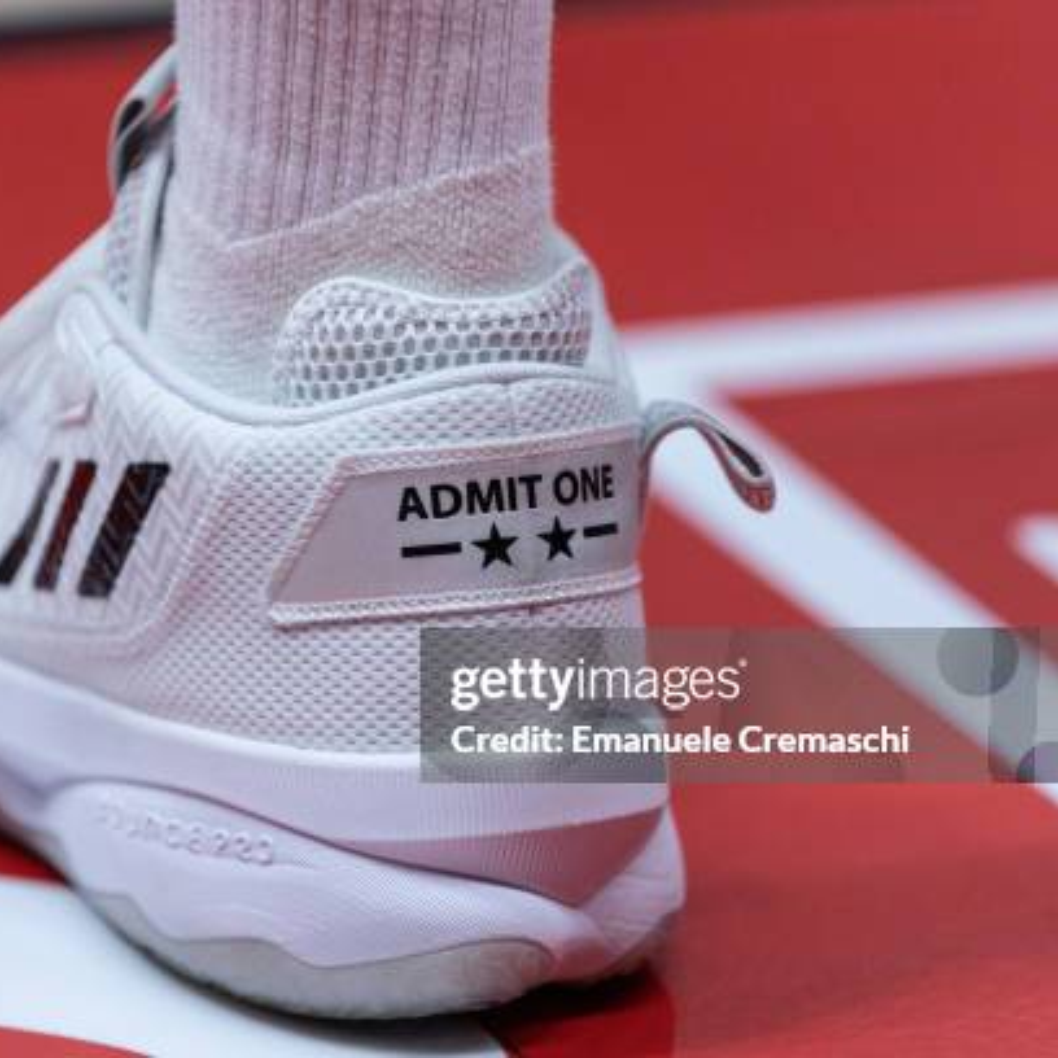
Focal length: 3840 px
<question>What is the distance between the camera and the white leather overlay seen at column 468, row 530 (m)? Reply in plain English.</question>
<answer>From where the picture was taken, the white leather overlay seen at column 468, row 530 is about 0.87 meters away.</answer>
